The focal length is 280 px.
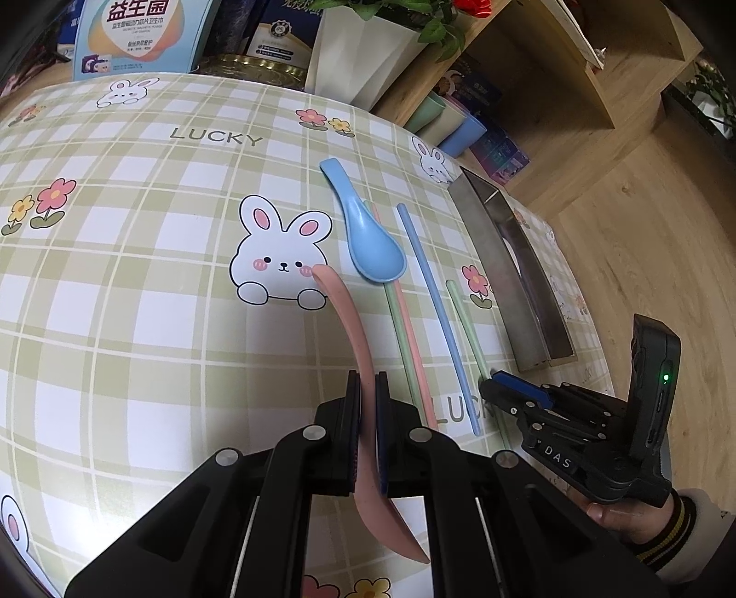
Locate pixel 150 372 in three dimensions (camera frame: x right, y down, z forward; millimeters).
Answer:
(-109, 34, 110)

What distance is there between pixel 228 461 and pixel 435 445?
0.191 ft

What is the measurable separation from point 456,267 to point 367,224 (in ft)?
0.382

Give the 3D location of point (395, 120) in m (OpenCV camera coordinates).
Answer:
(0.047, -0.293, 0.376)

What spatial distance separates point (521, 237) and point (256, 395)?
14.93 inches

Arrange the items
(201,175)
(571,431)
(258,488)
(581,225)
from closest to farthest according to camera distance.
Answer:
(258,488)
(571,431)
(201,175)
(581,225)

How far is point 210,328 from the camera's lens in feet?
0.451

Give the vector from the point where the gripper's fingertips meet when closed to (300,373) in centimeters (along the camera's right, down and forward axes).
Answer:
(-3.7, 0.3, 2.2)

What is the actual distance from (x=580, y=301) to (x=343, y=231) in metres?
0.606

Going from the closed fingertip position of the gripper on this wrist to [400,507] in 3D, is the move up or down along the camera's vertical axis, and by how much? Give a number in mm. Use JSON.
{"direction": "down", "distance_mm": 88}

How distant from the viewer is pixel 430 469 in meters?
0.063

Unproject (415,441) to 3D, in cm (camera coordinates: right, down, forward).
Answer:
(1.4, 3.8, 7.3)

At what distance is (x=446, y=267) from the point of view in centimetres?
27.2

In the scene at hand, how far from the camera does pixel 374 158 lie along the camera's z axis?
1.021ft

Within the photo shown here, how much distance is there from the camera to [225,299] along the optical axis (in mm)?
149

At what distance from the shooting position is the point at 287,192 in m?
0.214

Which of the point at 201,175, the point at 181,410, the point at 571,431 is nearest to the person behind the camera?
the point at 181,410

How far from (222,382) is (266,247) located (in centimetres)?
9.4

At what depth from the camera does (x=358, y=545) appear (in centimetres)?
11.6

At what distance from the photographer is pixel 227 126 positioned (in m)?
0.218

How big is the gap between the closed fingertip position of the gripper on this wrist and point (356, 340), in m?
0.020

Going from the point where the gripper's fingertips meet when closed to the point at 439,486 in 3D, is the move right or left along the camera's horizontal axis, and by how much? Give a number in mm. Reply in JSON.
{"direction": "right", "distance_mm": 18}

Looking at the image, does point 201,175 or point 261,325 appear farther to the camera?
point 201,175

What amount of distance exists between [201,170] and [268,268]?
10.9 centimetres

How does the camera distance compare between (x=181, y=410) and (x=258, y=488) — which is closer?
(x=258, y=488)

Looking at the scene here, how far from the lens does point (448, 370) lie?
210 mm

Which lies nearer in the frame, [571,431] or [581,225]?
[571,431]
